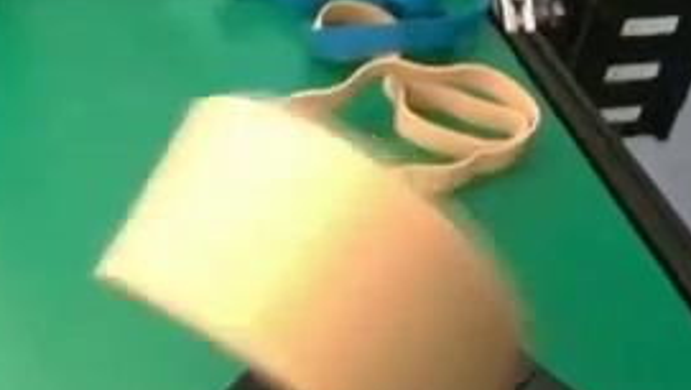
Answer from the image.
Prompt: In terms of distance to the camera, which is greater: the spot at pixel <625, 223> or the spot at pixel <52, 286>?
Response: The spot at pixel <625, 223>

Prompt: Tell me if the spot at pixel <623, 151> is beyond 200 millimeters from the camera.
Response: Yes

Prompt: Need to know how much deeper the spot at pixel <281, 1> is than the spot at pixel <674, 279>. Give it in millimetres.
Response: 121 millimeters

